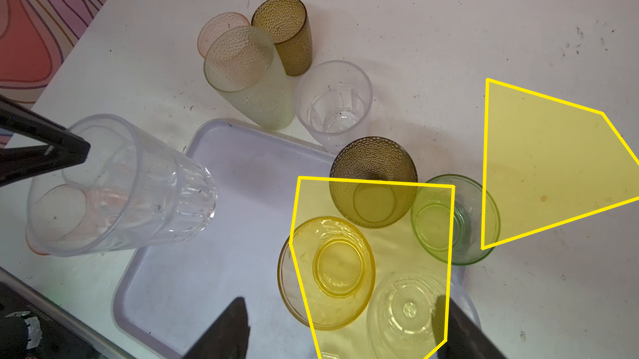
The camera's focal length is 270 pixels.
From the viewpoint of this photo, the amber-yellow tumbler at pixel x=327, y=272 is 30.5 cm away.
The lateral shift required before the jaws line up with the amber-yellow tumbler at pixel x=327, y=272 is 0.7 cm to the left.
